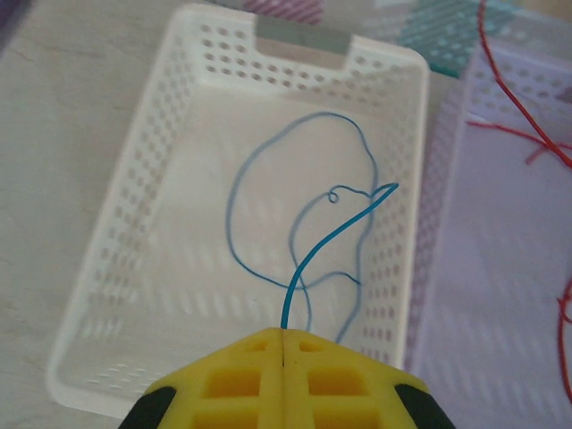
Q: Work out how far the surface at (560,260) is from the camera's viewpoint.
A: Looks like 32.6 cm.
Q: How far does the surface at (143,88) lie from the point of view of this shot?
A: Around 35.0 cm.
Q: Work out how far the surface at (117,25) is from the camera's viewpoint.
A: Estimated at 37.0 cm.
